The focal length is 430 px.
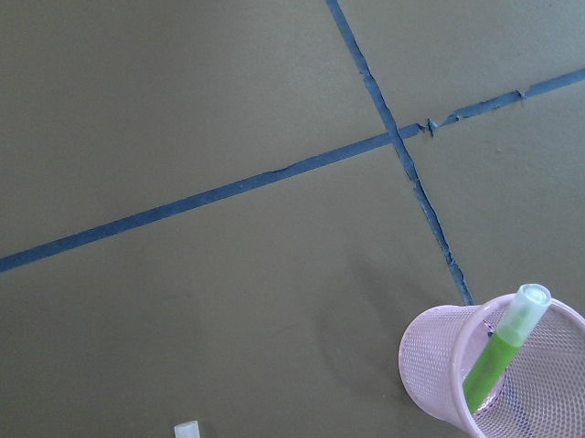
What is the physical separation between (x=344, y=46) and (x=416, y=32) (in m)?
0.069

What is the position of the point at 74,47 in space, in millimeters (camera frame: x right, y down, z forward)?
(-181, -144, 351)

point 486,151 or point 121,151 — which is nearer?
point 121,151

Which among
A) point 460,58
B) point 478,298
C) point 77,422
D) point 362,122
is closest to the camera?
point 77,422

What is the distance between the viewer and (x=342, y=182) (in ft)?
1.128

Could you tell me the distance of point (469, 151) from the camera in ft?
1.183

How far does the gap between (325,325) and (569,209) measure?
9.02 inches

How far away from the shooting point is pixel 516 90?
0.379 metres

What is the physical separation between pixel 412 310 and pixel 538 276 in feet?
0.360

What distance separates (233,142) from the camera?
1.128 ft

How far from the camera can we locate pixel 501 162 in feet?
1.184

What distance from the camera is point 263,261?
0.323 meters

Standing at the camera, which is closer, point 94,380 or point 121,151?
point 94,380

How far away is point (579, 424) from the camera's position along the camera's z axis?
240 millimetres

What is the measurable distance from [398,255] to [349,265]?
0.133ft

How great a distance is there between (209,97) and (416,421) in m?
0.296

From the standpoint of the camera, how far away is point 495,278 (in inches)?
13.26

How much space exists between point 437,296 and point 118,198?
25.6 centimetres

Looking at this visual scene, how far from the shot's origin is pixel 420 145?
35.8 cm

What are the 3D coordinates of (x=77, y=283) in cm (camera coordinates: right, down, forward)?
(-15.6, 4.5, 30.8)

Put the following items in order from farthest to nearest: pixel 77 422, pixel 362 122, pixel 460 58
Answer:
pixel 460 58 → pixel 362 122 → pixel 77 422

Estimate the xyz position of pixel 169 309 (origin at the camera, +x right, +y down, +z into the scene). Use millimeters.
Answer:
(-90, 64, 309)

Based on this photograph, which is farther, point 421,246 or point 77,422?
point 421,246
